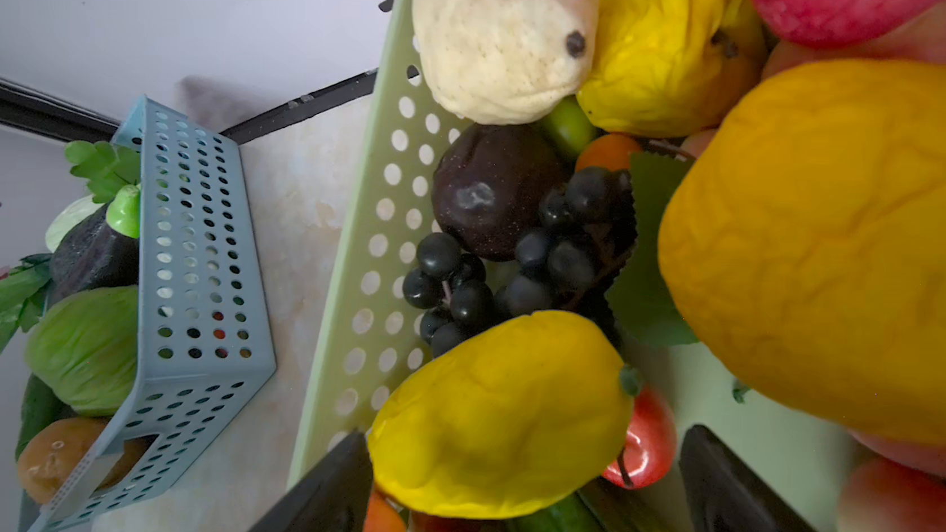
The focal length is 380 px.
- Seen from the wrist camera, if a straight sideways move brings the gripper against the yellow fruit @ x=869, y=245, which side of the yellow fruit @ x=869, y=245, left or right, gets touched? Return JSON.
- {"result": "left"}
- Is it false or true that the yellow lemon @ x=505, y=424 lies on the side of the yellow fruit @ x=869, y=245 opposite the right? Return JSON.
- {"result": "true"}
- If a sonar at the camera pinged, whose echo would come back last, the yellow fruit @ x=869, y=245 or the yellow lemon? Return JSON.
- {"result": "the yellow lemon"}
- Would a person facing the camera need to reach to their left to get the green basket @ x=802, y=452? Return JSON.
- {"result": "yes"}
